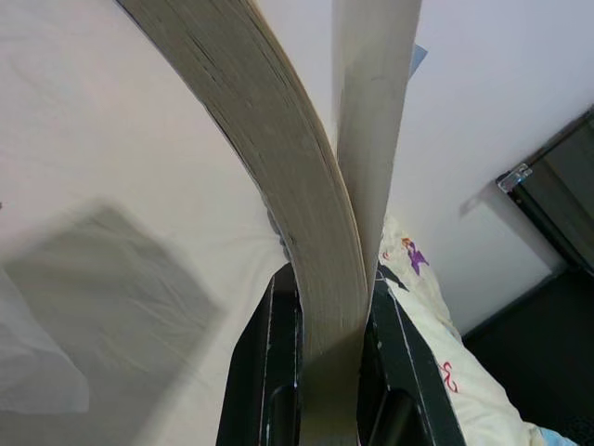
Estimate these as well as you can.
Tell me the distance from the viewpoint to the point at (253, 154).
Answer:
6.1 cm
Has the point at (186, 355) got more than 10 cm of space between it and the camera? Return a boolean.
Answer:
true
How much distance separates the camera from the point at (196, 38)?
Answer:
5.7 cm
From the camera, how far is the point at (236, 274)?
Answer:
44.8 cm
